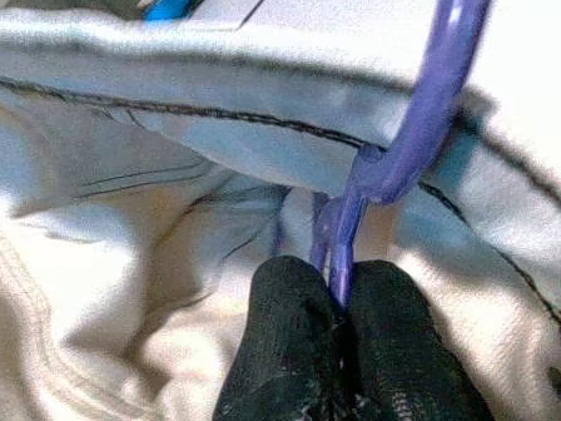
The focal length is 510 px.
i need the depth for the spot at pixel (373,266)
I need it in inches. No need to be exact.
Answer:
4 in
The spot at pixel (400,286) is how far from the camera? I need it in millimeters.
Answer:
81 mm
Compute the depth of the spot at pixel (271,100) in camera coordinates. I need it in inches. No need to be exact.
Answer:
3 in
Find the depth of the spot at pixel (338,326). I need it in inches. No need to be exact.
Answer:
3 in
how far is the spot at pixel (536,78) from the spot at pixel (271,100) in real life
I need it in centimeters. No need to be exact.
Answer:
19 cm
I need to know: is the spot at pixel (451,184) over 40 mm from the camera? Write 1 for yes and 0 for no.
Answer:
1
